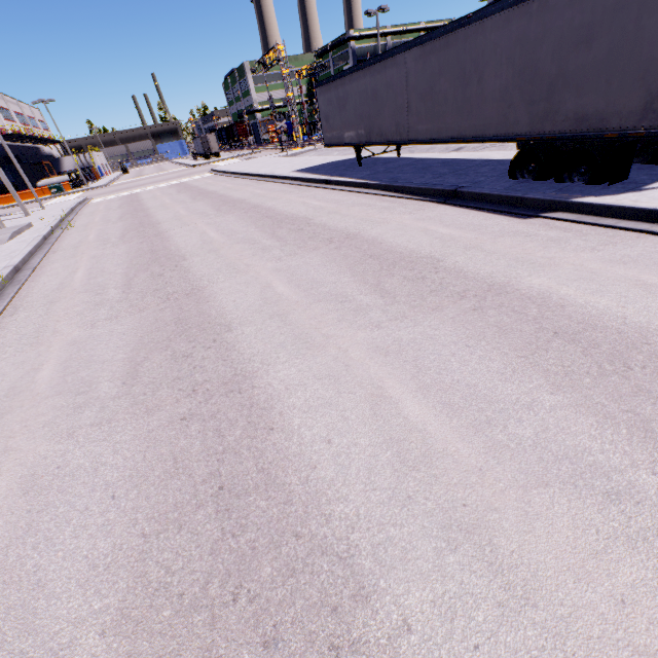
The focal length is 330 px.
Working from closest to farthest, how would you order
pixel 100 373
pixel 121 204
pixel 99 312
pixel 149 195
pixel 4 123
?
pixel 100 373
pixel 99 312
pixel 121 204
pixel 149 195
pixel 4 123

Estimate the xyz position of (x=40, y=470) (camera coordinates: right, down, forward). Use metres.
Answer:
(-2.84, 1.39, 3.24)

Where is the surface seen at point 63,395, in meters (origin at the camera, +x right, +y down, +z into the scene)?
(-3.45, 0.86, 4.27)

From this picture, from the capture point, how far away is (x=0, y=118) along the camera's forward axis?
50094 mm

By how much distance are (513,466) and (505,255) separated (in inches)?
162

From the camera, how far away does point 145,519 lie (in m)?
2.61

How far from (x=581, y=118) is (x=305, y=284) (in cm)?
674

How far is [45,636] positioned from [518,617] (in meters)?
2.82

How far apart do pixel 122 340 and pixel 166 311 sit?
0.94m

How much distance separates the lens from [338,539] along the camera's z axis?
2240mm

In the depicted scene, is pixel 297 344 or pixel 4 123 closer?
pixel 297 344

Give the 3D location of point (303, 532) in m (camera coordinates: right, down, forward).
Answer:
(-0.18, 1.43, 2.32)

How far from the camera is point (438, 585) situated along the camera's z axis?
1935 millimetres

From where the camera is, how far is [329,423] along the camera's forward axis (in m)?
3.12

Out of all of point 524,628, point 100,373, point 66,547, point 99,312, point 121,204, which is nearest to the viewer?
point 524,628

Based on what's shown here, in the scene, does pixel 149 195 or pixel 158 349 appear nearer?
pixel 158 349

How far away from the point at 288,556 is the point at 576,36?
32.2 ft

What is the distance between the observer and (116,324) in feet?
19.2

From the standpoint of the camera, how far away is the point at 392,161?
15.2 meters

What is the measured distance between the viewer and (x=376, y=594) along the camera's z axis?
1.95 metres

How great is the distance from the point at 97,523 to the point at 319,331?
2.97 metres

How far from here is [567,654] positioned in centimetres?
162

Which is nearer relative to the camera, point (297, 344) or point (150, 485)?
point (150, 485)
